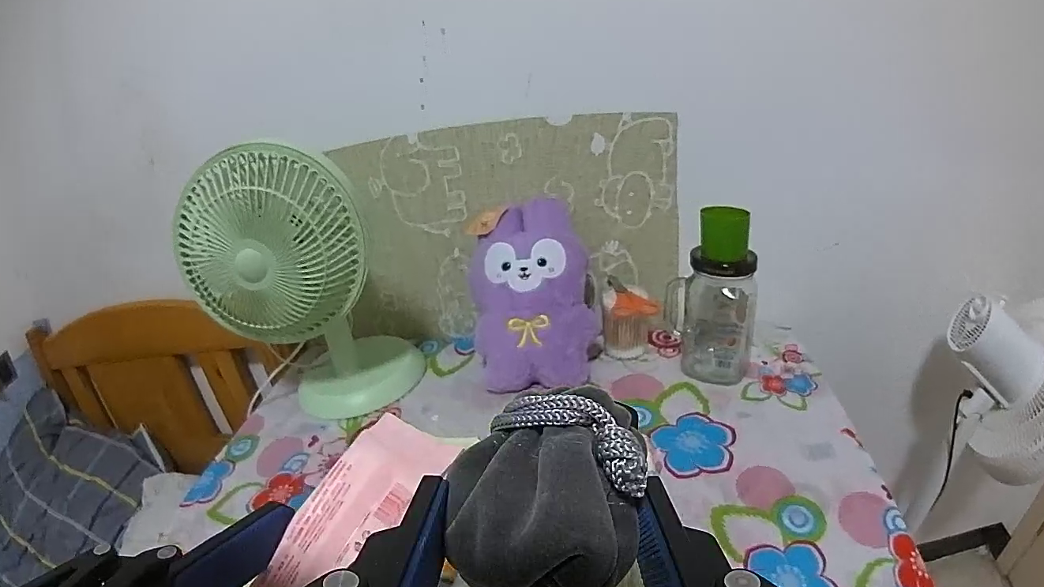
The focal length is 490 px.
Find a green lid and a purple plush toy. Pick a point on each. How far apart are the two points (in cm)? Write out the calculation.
Green lid: at (726, 225), depth ≈ 43.4 cm
Purple plush toy: at (537, 329), depth ≈ 51.3 cm
Offset in the image plane ≈ 20.7 cm
Depth offset = 51.3 − 43.4 = 7.9 cm
Total distance = √(offset in the image plane² + depth offset²) = √(20.7² + 7.9²) = 22.2 cm
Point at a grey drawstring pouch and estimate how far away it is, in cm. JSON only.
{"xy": [542, 500], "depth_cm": 9.6}
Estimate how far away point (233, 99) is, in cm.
50.7
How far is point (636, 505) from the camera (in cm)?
10.5
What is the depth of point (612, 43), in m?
0.464
